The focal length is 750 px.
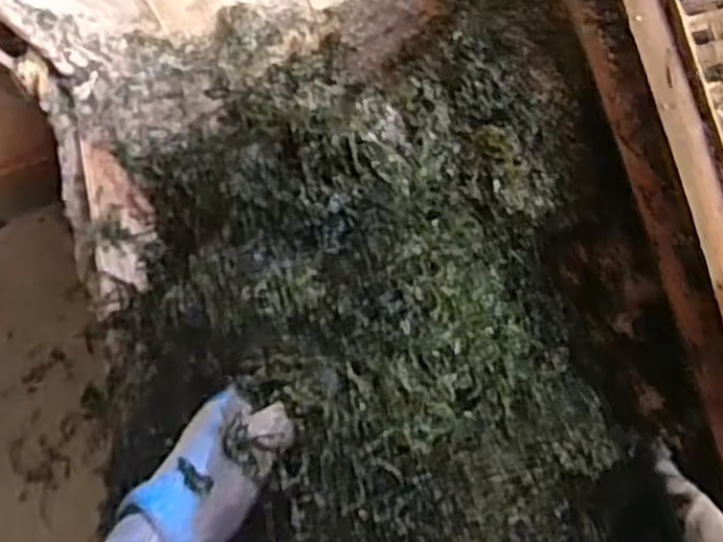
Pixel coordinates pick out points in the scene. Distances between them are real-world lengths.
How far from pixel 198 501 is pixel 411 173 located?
1.060 ft

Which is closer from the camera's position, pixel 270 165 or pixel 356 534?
pixel 356 534

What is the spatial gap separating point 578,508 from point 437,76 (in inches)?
15.92

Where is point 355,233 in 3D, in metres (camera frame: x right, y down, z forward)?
(-0.001, -0.036, 0.674)

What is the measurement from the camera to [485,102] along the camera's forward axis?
68.7cm

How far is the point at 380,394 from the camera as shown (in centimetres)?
54.0

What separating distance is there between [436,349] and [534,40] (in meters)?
0.307

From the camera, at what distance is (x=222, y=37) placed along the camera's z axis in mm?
821

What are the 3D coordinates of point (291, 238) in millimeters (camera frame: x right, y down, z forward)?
(-55, -32, 690)

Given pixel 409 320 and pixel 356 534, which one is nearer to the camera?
pixel 356 534

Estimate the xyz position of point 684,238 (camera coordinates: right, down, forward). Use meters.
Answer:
(0.267, -0.024, 0.590)

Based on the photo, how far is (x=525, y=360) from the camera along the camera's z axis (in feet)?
2.120

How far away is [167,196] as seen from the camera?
776 mm

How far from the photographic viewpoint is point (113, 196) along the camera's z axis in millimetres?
794

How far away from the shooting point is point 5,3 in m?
0.723

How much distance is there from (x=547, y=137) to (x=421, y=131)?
0.121 m

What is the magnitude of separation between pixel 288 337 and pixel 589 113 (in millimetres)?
355

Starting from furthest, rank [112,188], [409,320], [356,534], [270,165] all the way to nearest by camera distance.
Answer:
1. [112,188]
2. [270,165]
3. [409,320]
4. [356,534]

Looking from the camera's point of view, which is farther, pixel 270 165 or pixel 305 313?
pixel 270 165

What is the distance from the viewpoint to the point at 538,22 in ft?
2.238

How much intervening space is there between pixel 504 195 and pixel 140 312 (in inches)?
13.25

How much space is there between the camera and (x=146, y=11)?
0.800m

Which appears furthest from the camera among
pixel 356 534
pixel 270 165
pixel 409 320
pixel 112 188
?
pixel 112 188
